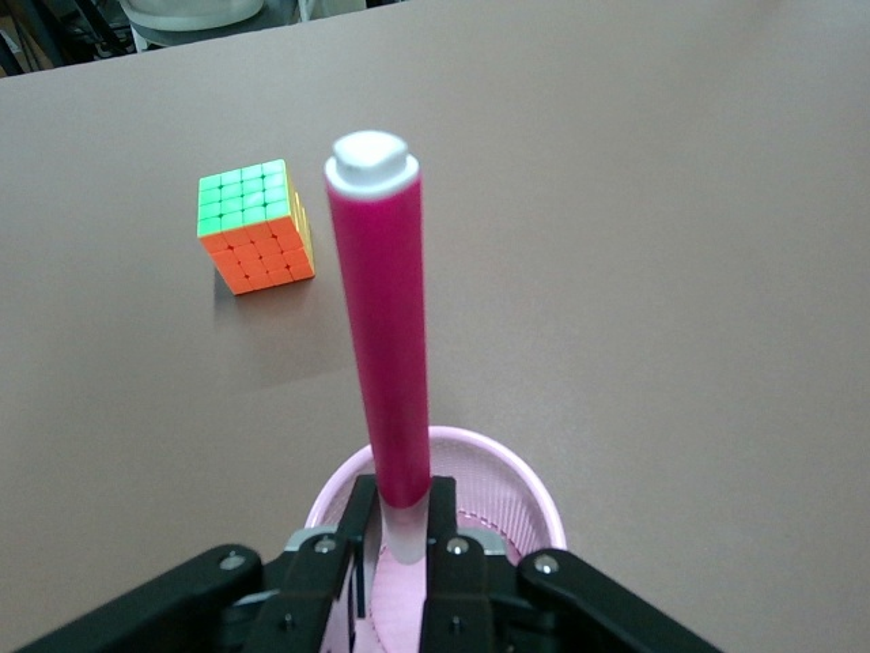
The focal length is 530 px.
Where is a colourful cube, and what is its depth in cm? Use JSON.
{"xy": [252, 227], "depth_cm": 33.5}
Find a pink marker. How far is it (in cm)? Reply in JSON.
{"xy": [373, 176], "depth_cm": 7.3}
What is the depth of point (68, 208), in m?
0.455
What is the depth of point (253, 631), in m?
0.086
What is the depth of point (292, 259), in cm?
36.5
